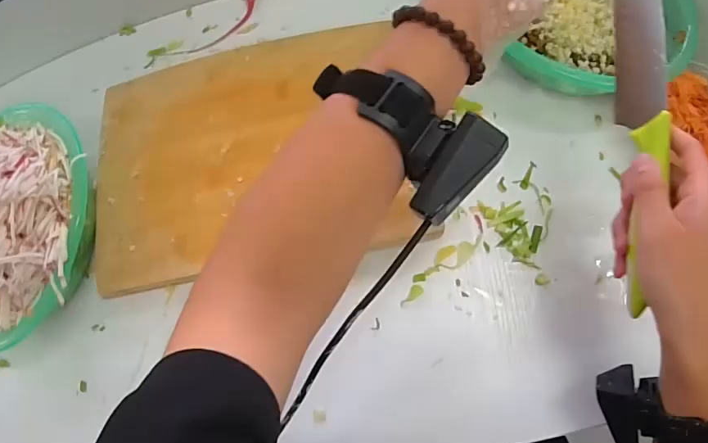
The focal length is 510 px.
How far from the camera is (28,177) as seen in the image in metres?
0.355

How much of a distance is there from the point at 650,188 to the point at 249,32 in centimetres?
41.4

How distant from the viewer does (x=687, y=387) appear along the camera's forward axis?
254 millimetres

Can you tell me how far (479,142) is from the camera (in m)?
0.291

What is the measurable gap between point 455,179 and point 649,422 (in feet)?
0.702

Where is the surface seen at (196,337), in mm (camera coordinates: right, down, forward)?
(-77, 53, 232)

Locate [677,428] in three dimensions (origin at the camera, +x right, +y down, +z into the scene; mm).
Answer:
(209, 128, 256)

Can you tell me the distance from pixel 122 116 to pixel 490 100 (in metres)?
0.356

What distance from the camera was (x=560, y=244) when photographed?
1.320ft

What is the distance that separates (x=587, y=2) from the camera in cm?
41.4

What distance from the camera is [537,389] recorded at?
1.232 ft

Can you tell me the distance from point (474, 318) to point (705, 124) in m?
0.273

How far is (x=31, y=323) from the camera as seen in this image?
0.362 meters

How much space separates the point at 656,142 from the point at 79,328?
1.639 ft

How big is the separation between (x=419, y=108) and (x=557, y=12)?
9.36 inches

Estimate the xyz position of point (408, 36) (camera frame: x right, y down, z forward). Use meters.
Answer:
(0.031, -0.115, 0.294)

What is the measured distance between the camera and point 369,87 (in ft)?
0.926

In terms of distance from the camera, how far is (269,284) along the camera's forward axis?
246mm
